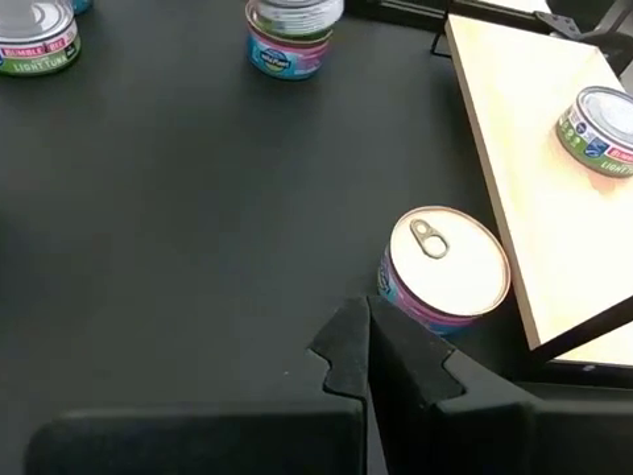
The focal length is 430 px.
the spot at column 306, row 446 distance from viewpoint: 3 centimeters
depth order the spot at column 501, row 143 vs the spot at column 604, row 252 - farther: the spot at column 501, row 143
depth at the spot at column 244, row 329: 28 centimeters
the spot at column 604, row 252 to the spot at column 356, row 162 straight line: 21 centimeters
